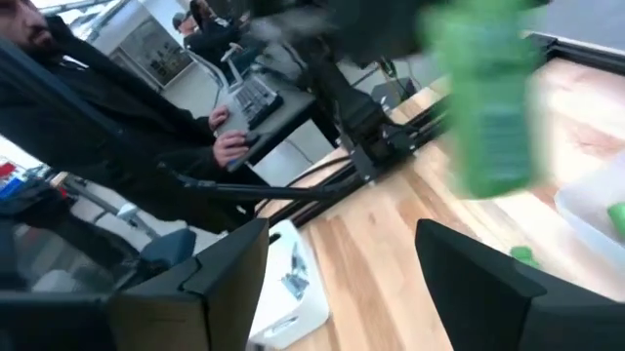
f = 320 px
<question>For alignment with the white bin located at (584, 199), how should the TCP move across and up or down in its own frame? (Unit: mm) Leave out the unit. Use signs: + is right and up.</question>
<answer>338, -113</answer>
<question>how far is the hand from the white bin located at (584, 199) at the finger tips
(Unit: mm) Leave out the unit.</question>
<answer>449</answer>
